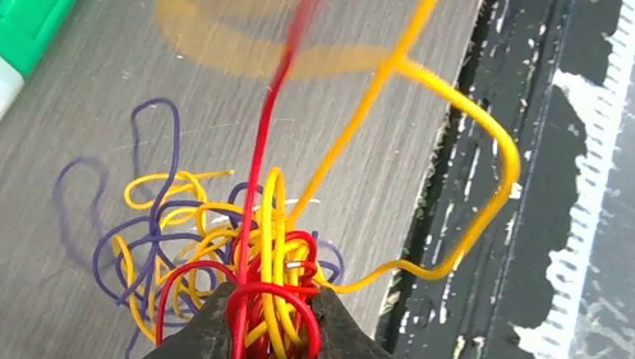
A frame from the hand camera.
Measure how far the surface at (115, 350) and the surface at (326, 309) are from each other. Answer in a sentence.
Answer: The surface at (115, 350) and the surface at (326, 309) sit about 20.4 cm from each other.
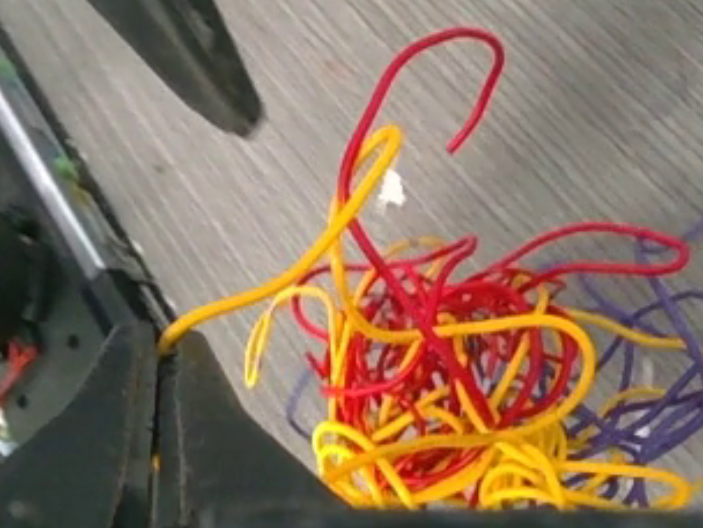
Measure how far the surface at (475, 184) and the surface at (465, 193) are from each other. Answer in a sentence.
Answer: The surface at (475, 184) and the surface at (465, 193) sit about 0.4 cm from each other.
